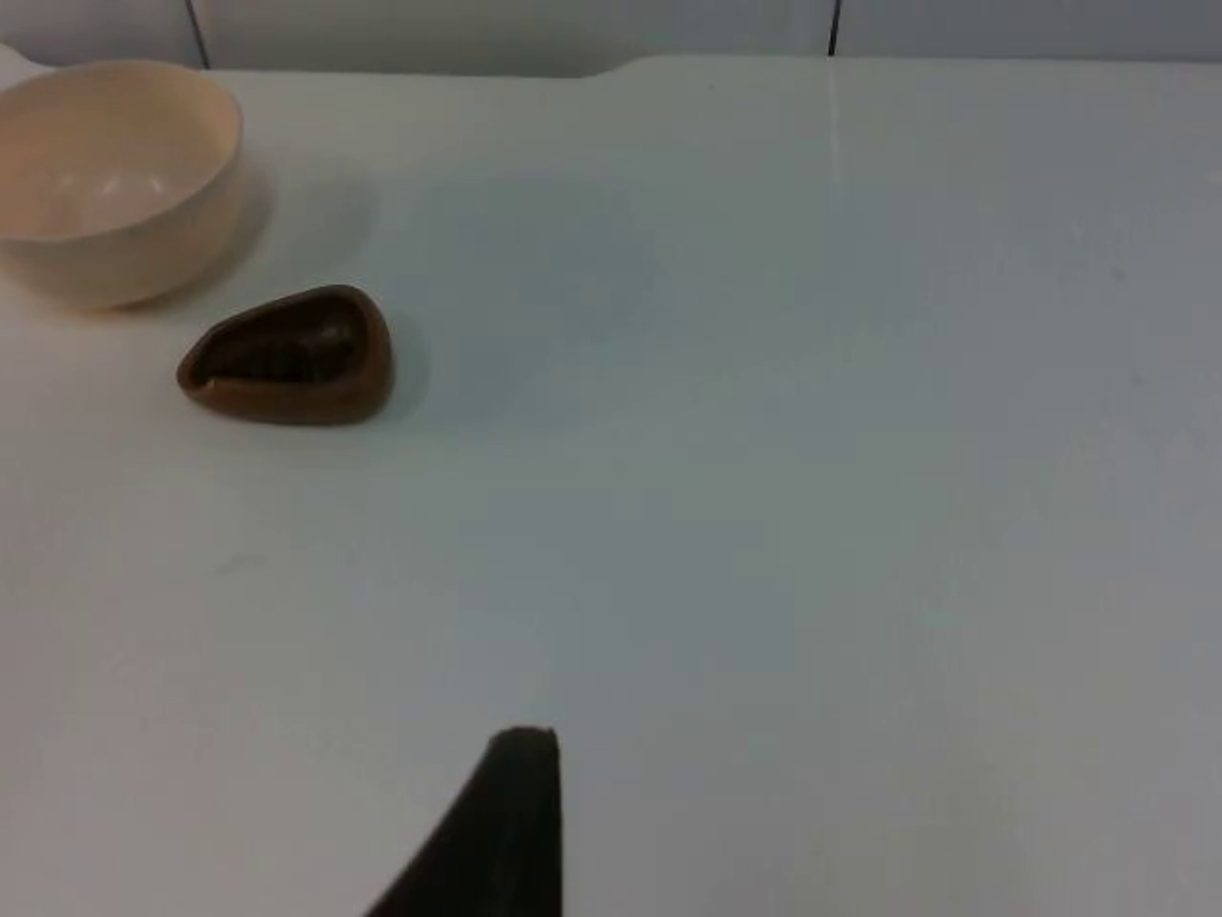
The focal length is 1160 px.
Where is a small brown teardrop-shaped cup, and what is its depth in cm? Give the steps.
Pixel: (302, 358)
Edge pixels: (188, 354), (390, 354)
Apparent size = 390 − 188 = 202 px
Actual size ≈ 8.9 cm
Distance = focal length × actual size ÷ apparent size = 1160 × 8.9 ÷ 202 = 51.1 cm
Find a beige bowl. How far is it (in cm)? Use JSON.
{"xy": [121, 182], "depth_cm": 62.8}
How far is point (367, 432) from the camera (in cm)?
52.9
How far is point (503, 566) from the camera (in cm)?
47.9
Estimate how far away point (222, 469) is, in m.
0.517
